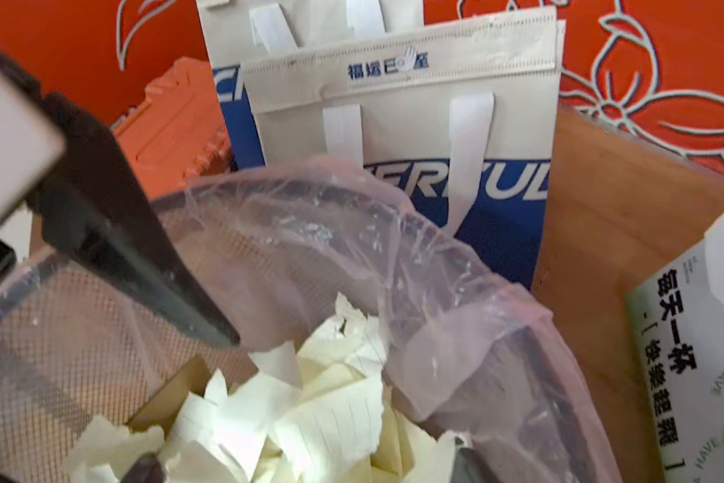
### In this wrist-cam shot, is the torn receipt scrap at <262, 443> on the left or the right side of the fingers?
Left

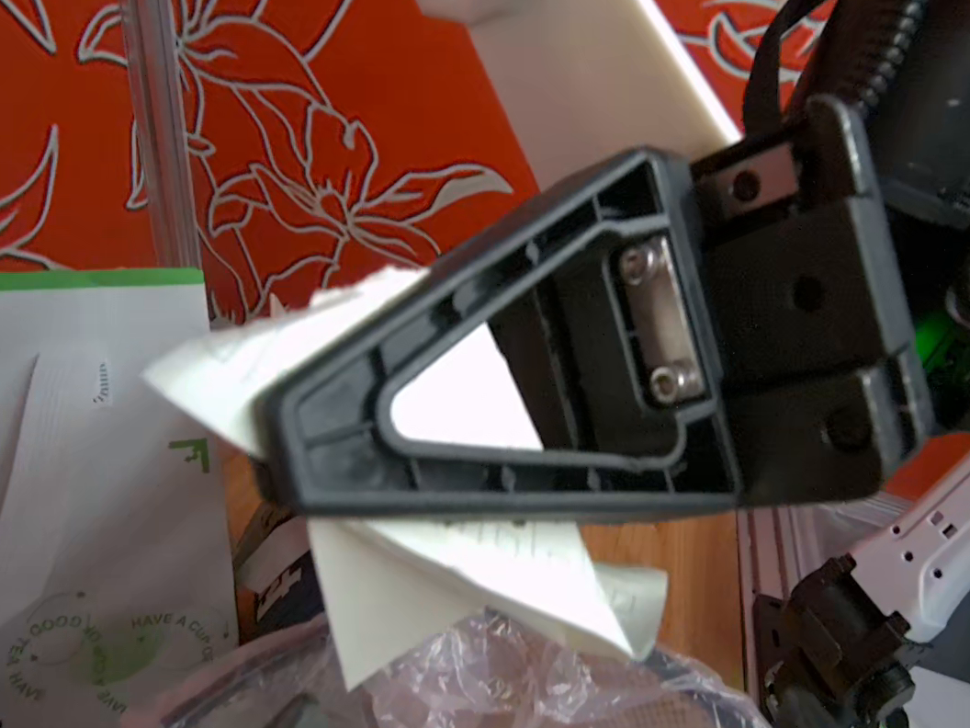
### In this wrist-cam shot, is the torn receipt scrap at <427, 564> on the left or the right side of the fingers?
Left

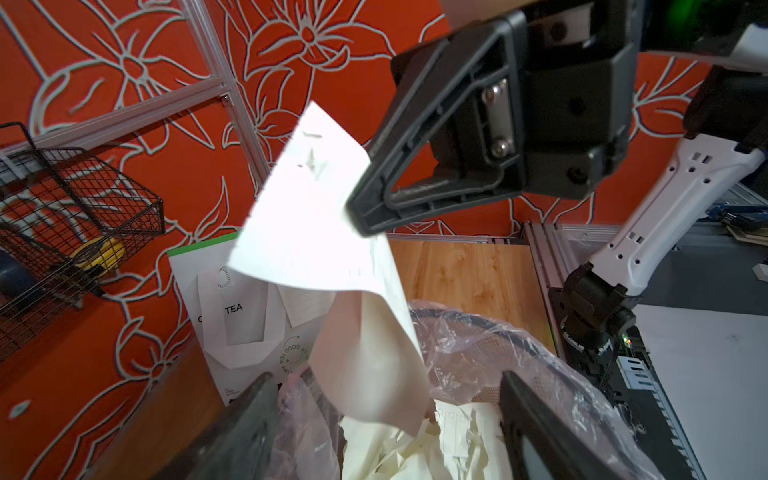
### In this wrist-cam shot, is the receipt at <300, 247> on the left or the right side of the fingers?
Left

